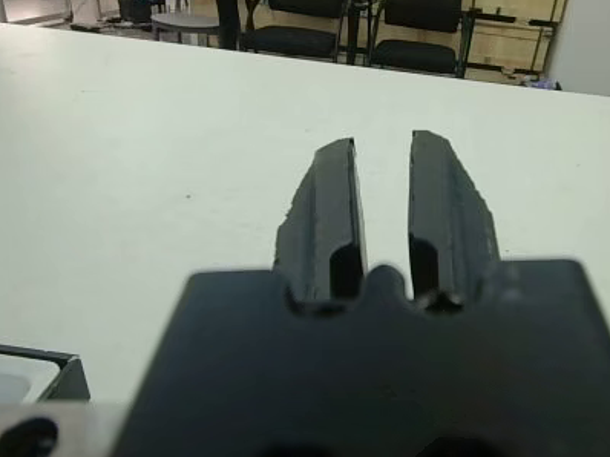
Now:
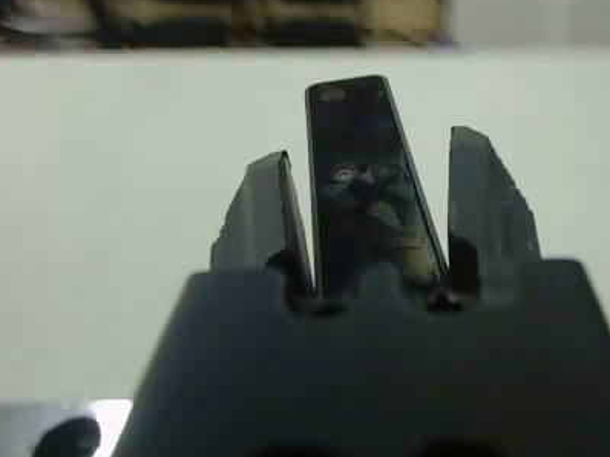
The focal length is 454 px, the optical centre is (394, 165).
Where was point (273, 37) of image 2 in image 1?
[379, 57]
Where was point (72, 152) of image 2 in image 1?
[216, 143]
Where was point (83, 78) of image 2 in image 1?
[225, 72]
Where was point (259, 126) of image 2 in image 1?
[395, 147]
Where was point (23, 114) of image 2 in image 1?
[171, 98]
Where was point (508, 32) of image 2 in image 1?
out of view
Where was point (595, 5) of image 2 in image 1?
out of view
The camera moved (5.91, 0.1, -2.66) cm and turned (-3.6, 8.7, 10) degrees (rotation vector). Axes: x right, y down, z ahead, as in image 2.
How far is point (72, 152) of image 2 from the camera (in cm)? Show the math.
In image 1: (216, 143)
Lens distortion: small
With the camera's turn undone = (216, 143) rotated by (3.6, -8.7, -10) degrees = (127, 152)
Shift in x = 127 - 72 = 55 px
Pixels from centre = 127 - 394 = -267 px
Depth = (focal length * move right - pixels from centre * move ahead) / shift = (454 * 5.91 - (-267) * (-2.66)) / 55 = (2683.14 - 710.22) / 55 = 1972.92 / 55 = 35.9 cm
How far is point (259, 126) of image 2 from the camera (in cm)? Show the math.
In image 1: (395, 147)
Lens distortion: small
With the camera's turn undone = (395, 147) rotated by (3.6, -8.7, -10) degrees = (320, 124)
Shift in x = 320 - 259 = 61 px
Pixels from centre = 320 - 394 = -74 px
Depth = (focal length * move right - pixels from centre * move ahead) / shift = (454 * 5.91 - (-74) * (-2.66)) / 61 = (2683.14 - 196.84) / 61 = 2486.3 / 61 = 40.8 cm
